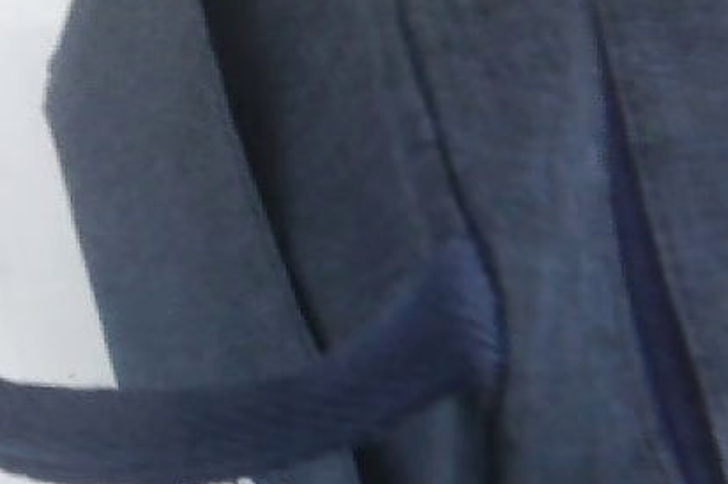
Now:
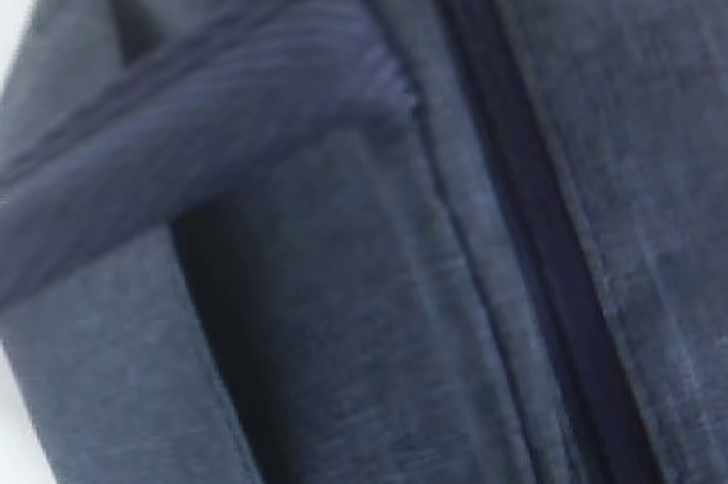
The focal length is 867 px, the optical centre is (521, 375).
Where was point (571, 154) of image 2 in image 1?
out of view
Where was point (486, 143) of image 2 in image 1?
out of view
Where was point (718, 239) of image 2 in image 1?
out of view
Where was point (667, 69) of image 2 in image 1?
out of view
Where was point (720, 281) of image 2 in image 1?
out of view
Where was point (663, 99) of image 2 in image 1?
out of view
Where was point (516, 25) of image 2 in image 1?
out of view
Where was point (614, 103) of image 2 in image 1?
out of view
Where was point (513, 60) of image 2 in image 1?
out of view
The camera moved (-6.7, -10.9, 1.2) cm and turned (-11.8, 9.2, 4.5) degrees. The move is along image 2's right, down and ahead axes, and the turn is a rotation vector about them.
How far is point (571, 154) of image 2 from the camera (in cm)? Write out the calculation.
Match in image 1: out of view, so can't triangulate
Estimated depth ≈ 12.1 cm
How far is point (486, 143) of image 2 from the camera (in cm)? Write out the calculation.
Match in image 1: out of view, so can't triangulate
Estimated depth ≈ 12.3 cm
